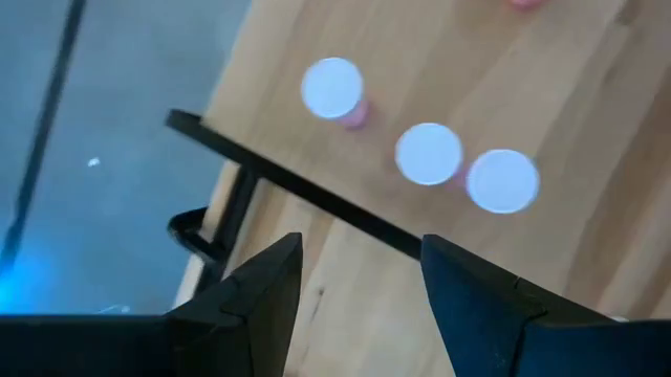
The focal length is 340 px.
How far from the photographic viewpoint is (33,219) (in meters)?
1.525

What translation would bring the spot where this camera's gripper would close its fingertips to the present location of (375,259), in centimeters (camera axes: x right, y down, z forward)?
(3.1, 5.5, 25.9)

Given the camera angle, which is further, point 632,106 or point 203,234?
point 203,234

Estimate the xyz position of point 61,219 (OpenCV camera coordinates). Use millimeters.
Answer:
(-1230, 125, 1495)

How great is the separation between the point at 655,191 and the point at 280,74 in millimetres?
350

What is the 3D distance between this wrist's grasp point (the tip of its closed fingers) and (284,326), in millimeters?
40

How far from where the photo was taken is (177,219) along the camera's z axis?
38.4 centimetres

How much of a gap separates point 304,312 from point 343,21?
310 mm

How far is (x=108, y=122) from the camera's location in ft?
4.612

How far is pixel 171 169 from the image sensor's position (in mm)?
1362

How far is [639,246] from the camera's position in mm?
316

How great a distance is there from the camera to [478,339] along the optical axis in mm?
75

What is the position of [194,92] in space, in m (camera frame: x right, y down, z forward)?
(-0.557, -0.384, 1.315)

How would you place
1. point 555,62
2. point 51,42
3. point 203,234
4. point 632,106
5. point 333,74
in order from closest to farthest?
1. point 333,74
2. point 555,62
3. point 632,106
4. point 203,234
5. point 51,42

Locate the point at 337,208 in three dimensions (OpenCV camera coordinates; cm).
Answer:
(0.0, 0.9, 17.9)

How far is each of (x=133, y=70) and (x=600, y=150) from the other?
156.7 cm

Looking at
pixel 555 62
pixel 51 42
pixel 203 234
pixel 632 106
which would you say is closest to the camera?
pixel 555 62

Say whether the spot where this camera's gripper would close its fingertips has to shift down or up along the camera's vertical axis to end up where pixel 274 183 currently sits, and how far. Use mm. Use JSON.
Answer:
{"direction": "up", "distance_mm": 23}

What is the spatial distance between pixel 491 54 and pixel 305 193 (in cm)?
13.0

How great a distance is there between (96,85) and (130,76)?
16.8cm

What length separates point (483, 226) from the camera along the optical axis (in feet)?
0.651

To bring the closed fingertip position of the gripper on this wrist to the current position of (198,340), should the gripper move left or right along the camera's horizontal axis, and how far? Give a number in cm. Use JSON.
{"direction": "left", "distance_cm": 2.5}

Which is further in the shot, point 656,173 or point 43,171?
point 43,171

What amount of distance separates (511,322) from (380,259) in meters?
0.309

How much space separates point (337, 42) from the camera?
0.677ft

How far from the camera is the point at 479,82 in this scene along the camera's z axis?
0.192 meters

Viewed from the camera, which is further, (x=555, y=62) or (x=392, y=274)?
(x=392, y=274)
